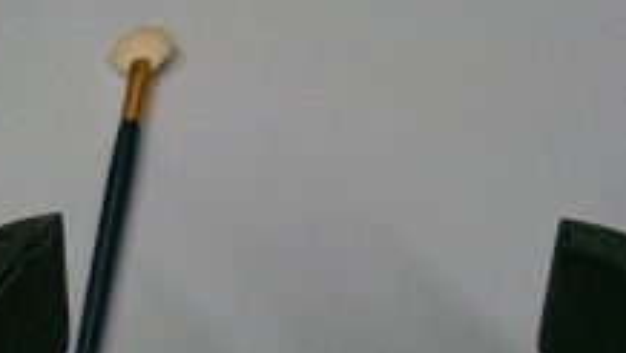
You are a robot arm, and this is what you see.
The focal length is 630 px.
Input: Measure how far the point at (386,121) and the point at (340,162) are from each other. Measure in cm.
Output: 2.8 cm
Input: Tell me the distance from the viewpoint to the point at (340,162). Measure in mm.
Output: 216 mm
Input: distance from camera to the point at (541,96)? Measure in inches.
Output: 9.8 in
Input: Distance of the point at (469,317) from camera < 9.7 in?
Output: yes
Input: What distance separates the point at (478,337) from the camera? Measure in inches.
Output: 6.9 in
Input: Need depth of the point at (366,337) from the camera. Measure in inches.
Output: 6.8 in
